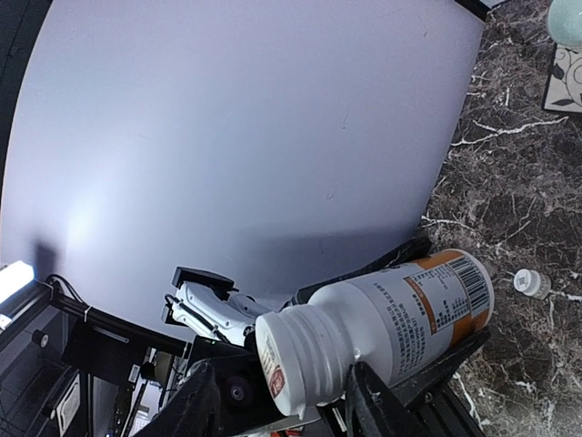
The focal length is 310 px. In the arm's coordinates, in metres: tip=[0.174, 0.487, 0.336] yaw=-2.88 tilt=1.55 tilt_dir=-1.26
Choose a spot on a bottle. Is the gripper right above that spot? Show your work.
Bottle: at (393, 319)
Spot straight below the gripper: (293, 379)
Offset right in the picture ~ 0.025 m
Offset up in the picture ~ 0.015 m
Picture right, in the arm's axes = (cos(yaw), sin(yaw)) = (cos(-2.88), sin(-2.88)) = (-0.966, -0.259)
Picture up, in the arm's axes = (-sin(yaw), cos(yaw)) = (0.259, -0.966)
Move = offset right * picture right + offset up * picture up = 0.025 * (-0.966, -0.259) + 0.015 * (0.259, -0.966) = (-0.020, -0.021) m
Goal = tip + move = (0.174, 0.487) + (-0.020, -0.021) = (0.154, 0.466) m
Distance to move = sqrt((-0.020)**2 + (-0.021)**2) = 0.029 m
Lined up (within 0.02 m)? 0.029 >= 0.02, so no
